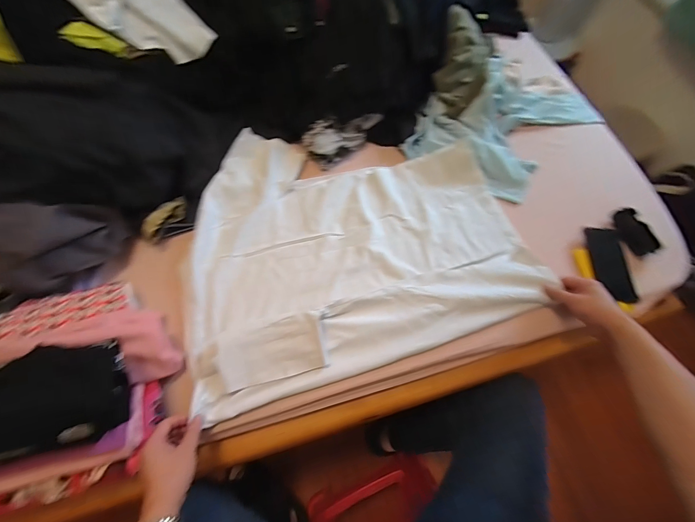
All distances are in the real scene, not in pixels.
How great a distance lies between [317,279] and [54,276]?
47.8cm

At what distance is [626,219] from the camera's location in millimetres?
643

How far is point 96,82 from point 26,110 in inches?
4.53

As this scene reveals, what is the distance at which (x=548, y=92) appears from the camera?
2.630 feet

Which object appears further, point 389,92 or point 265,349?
point 389,92

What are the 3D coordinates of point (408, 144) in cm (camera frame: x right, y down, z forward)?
(15.0, -28.4, 74.4)

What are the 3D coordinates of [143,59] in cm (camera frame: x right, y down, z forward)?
(-39.2, -38.8, 58.7)

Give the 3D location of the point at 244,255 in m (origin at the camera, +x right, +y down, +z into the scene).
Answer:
(-0.220, -0.011, 0.652)

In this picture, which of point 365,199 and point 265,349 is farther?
point 365,199

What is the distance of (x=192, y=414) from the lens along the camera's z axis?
516mm

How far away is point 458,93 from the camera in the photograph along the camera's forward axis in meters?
0.743

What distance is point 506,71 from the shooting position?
0.720m

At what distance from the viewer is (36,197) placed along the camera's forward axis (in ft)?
1.690

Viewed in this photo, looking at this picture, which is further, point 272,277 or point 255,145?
point 255,145

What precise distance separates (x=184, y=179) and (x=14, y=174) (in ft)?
0.841

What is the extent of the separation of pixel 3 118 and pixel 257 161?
1.305 feet

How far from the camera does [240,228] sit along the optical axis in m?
0.666

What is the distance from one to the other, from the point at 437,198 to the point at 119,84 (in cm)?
66.8

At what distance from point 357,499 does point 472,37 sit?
3.875 feet

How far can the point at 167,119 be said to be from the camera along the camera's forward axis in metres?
0.620

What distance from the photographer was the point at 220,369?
53.3 centimetres
